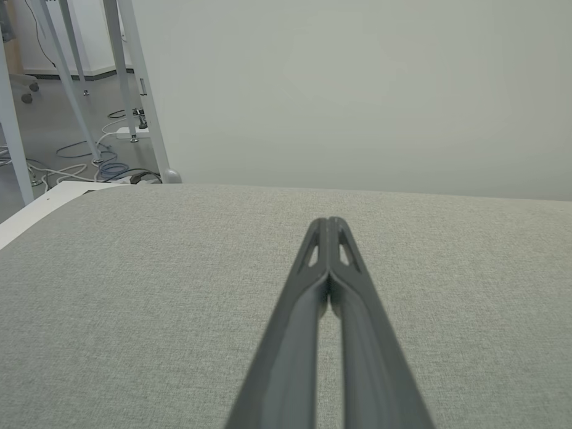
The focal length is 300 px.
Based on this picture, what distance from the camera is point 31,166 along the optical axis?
138.3 centimetres

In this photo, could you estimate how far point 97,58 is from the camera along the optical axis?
266.0 centimetres

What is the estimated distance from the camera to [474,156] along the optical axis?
0.605 m

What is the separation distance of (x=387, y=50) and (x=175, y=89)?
1.439ft

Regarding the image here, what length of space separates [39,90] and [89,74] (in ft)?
1.273

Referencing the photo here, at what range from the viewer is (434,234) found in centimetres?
35.2

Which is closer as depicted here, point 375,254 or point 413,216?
point 375,254

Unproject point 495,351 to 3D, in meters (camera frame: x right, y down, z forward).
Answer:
(0.171, 0.112, 0.227)

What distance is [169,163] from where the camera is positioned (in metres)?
0.772

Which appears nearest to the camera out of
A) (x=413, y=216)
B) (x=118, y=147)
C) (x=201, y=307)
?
(x=201, y=307)

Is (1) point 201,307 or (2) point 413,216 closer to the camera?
(1) point 201,307

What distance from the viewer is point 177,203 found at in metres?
0.433

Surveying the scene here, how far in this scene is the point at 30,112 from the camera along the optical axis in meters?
2.039

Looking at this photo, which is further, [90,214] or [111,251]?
[90,214]

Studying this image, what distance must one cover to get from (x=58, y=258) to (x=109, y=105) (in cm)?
220.6

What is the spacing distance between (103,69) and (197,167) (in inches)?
105.80

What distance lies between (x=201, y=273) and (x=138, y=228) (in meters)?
0.125

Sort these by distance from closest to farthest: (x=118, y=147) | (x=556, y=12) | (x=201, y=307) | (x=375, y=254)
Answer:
(x=201, y=307) < (x=375, y=254) < (x=556, y=12) < (x=118, y=147)

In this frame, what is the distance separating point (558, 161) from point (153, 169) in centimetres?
138.4

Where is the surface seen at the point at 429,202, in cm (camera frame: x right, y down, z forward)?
(21.4, -1.8, 42.9)

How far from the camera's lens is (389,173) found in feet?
2.180

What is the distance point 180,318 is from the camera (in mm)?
271

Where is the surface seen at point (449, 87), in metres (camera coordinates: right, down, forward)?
(0.313, -0.245, 0.540)
